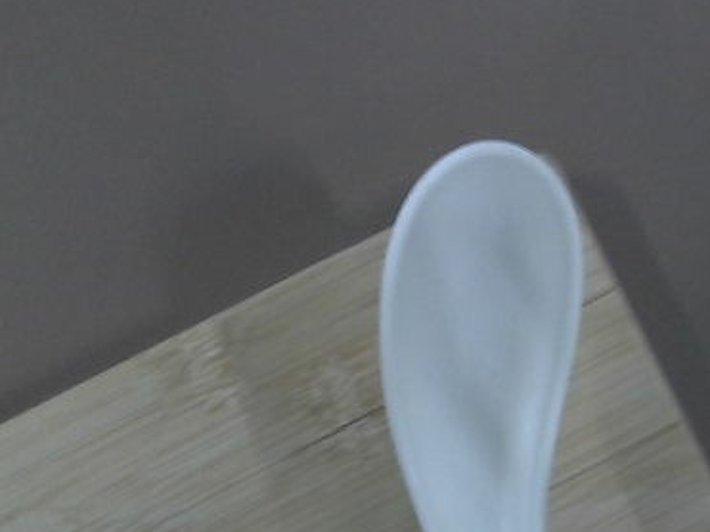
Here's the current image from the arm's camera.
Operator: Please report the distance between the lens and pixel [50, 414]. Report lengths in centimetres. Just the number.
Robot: 19.6
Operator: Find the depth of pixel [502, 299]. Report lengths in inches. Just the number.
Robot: 6.4
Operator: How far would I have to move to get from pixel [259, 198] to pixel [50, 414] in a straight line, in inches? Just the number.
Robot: 2.6
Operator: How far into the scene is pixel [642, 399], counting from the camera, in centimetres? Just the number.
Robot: 18.4
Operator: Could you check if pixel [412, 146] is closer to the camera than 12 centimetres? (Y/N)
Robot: N.
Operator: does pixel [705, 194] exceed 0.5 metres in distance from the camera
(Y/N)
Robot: N.
